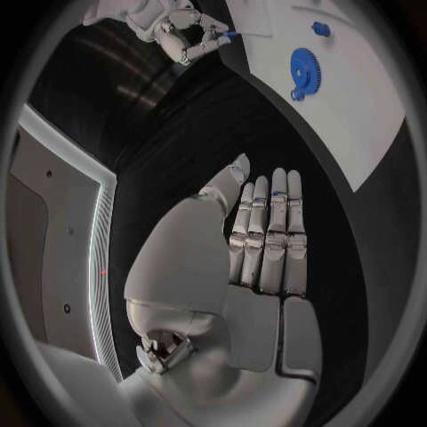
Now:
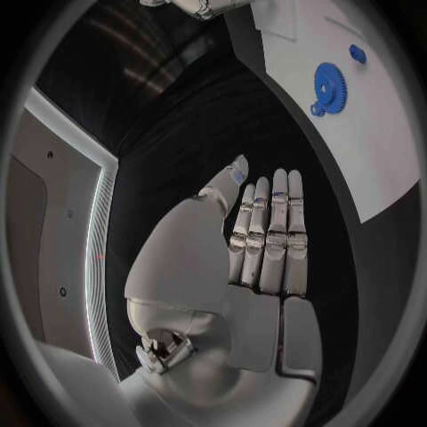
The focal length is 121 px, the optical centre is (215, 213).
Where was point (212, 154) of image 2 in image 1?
[207, 159]
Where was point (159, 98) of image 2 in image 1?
[153, 111]
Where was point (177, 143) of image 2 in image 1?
[173, 153]
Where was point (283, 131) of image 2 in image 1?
[274, 128]
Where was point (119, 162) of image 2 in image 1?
[117, 177]
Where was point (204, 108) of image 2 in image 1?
[196, 117]
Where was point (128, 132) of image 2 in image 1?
[125, 147]
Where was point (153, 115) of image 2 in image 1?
[148, 128]
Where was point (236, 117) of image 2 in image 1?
[228, 122]
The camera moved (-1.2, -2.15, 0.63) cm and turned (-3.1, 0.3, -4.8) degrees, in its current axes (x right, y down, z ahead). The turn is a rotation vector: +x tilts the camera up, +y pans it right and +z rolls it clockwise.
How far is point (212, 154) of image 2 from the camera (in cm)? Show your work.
In image 1: (207, 159)
Lens distortion: too large to triangulate
Depth ~ 71.5 cm
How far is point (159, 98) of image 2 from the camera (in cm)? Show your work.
In image 1: (153, 111)
Lens distortion: too large to triangulate
Depth ~ 88.8 cm
